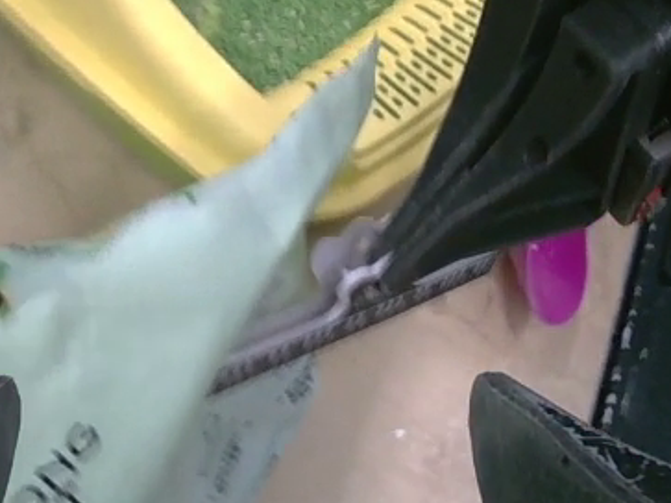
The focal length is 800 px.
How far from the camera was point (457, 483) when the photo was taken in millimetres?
407

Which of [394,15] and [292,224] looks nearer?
[292,224]

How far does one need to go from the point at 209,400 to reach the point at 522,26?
159 mm

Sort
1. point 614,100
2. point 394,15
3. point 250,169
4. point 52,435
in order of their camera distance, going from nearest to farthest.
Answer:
1. point 52,435
2. point 614,100
3. point 250,169
4. point 394,15

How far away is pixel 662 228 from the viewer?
0.516 meters

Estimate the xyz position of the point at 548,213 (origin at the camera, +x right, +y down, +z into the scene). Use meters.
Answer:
(0.070, -0.013, 0.271)

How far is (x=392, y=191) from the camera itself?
14.66 inches

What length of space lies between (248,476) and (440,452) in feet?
0.457

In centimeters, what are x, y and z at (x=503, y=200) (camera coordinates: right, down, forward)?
(5.3, -1.6, 25.6)

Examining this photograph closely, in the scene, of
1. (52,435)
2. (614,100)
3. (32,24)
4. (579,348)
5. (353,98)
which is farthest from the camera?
(579,348)

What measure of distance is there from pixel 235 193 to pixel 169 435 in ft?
0.228

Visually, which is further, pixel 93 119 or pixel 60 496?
pixel 93 119

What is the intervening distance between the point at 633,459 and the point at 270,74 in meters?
0.400

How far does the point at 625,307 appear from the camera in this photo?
486 mm

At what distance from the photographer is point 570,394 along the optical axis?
449mm

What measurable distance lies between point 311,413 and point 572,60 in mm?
246

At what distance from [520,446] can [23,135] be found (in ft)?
1.213

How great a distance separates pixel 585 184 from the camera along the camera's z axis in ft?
0.852

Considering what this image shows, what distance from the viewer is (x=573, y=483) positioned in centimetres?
9.9

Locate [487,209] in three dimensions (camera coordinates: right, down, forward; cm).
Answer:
(4.7, -1.3, 25.5)

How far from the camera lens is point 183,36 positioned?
1.118 feet

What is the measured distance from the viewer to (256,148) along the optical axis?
345mm

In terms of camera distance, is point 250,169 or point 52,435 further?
point 250,169
